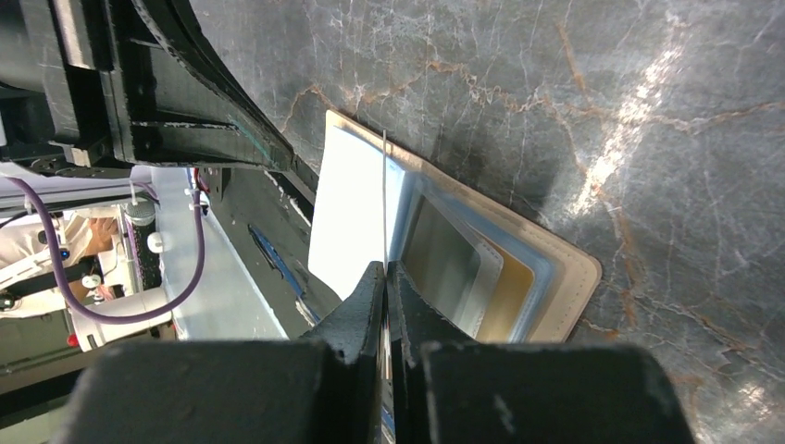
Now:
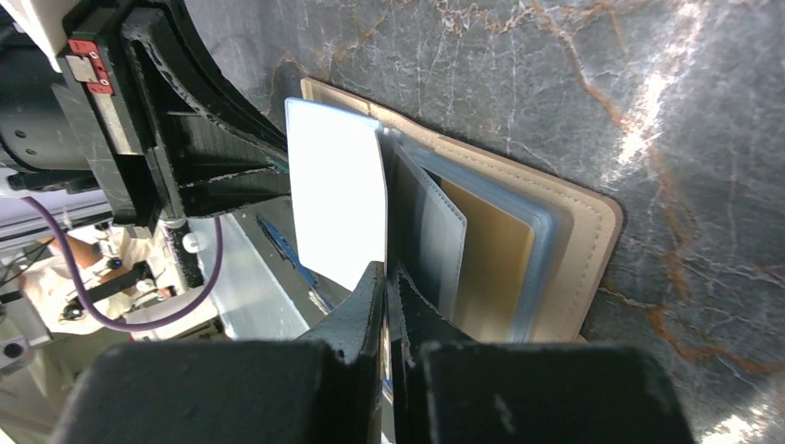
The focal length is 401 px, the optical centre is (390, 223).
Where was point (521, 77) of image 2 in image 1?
[528, 147]
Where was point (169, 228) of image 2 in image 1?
[134, 225]
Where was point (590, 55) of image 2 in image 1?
[582, 142]
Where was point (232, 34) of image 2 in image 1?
[256, 57]
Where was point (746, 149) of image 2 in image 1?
[680, 224]
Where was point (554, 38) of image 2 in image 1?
[558, 125]
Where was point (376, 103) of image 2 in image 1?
[397, 144]
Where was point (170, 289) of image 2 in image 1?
[116, 288]
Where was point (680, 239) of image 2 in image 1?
[633, 281]
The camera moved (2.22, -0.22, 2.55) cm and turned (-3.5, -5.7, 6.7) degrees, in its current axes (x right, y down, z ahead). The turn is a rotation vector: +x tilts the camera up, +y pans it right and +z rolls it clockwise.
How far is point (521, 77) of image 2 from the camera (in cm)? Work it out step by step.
Match in image 1: (528, 147)
Lens distortion: small
Corrected for the turn = (528, 147) rotated by (3.5, 5.7, -6.7) degrees = (565, 99)
Shift in x = 565 - 521 = 44 px
Pixels from centre = 565 - 390 = 175 px
Depth = (focal length · move right - pixels from centre · move ahead) / shift = (401 · 2.22 - 175 · 2.55) / 44 = (890.22 - 446.25) / 44 = 443.97 / 44 = 10.1 cm
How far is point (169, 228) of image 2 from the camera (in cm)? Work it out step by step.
Match in image 1: (134, 225)
Lens distortion: small
Corrected for the turn = (134, 225) rotated by (3.5, 5.7, -6.7) degrees = (187, 227)
Shift in x = 187 - 169 = 18 px
Pixels from centre = 187 - 390 = -203 px
Depth = (focal length · move right - pixels from centre · move ahead) / shift = (401 · 2.22 - (-203) · 2.55) / 18 = (890.22 - (-517.65)) / 18 = 1407.87 / 18 = 78.2 cm
